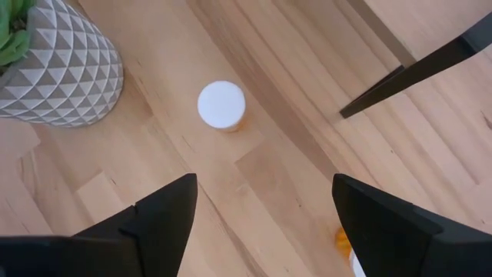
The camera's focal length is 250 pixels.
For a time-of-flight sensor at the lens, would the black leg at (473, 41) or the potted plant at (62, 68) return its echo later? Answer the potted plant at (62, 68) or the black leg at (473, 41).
the potted plant

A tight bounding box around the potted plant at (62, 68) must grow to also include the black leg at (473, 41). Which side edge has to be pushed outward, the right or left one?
right

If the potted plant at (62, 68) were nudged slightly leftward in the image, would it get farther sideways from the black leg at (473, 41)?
yes

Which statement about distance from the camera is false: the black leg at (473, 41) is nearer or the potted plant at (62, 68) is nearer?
the potted plant is nearer

